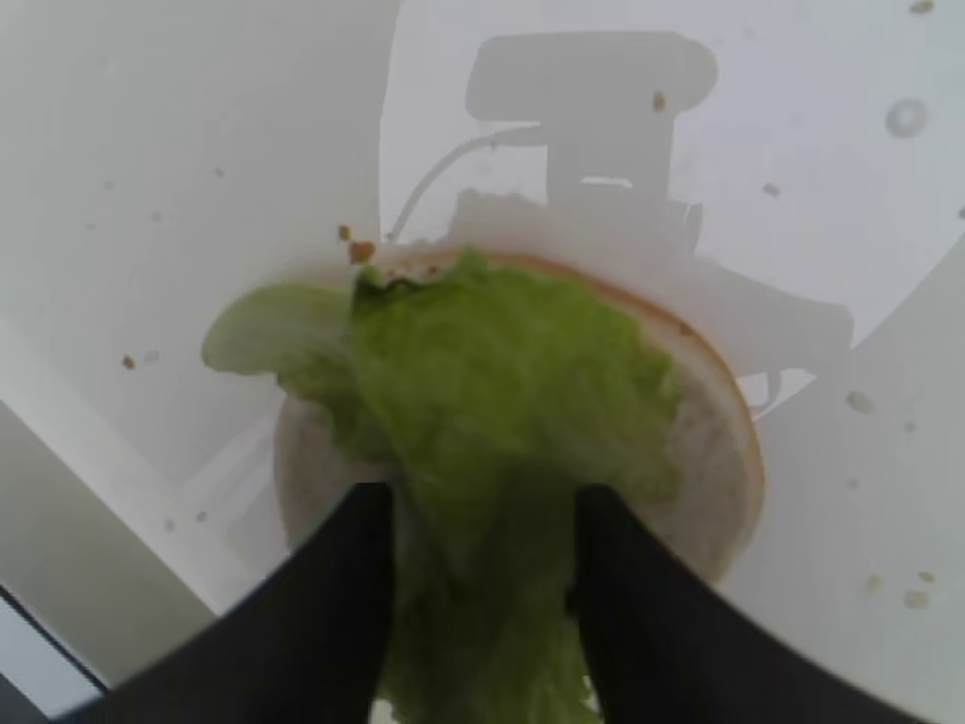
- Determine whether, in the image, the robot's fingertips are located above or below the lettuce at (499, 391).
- In the image, the robot's fingertips are below the lettuce at (499, 391).
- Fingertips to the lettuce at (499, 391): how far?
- I estimate 0.027 m.
